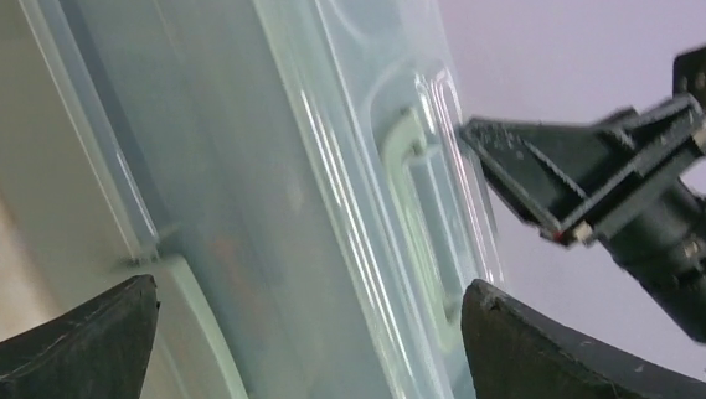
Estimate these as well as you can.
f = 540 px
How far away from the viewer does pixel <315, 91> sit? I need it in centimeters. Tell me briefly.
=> The depth is 19.9 cm.
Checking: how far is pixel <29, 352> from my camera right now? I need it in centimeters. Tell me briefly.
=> Pixel <29, 352> sits about 8.5 cm away.
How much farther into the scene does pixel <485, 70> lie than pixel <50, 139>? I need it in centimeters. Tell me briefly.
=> I'd say 46.3 cm.
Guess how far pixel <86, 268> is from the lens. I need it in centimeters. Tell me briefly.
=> 26.9 cm.
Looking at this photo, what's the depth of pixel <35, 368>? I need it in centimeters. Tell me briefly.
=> Around 7.8 cm.
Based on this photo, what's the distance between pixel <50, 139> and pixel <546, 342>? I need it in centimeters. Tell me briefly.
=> About 23.7 cm, straight-line.
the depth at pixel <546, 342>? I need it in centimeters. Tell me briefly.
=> 10.0 cm from the camera.
